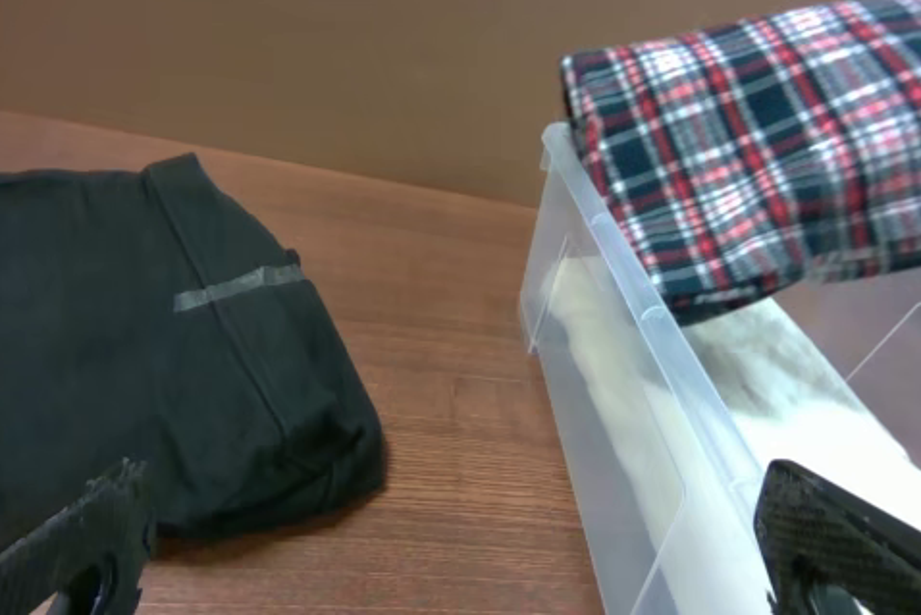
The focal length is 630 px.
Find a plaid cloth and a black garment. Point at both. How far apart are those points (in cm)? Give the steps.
Plaid cloth: pixel (808, 141), depth ≈ 29.7 cm
Black garment: pixel (139, 351), depth ≈ 28.5 cm
Offset in the image plane ≈ 32.8 cm
Depth offset = 29.7 - 28.5 = 1.2 cm
Distance = √(offset in the image plane² + depth offset²) = √(32.8² + 1.2²) = 32.8 cm
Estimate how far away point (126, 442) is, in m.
0.250
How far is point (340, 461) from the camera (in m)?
0.284
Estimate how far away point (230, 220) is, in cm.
36.8
